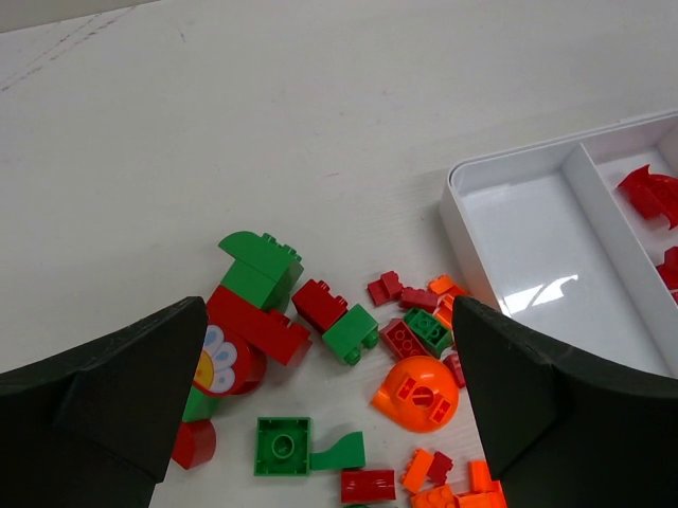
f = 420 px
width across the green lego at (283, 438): 3.1 centimetres
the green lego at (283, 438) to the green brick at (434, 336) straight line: 11.2 centimetres
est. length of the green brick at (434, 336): 3.4 centimetres
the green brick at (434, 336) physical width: 1.7 centimetres
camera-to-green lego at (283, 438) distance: 24.5 centimetres
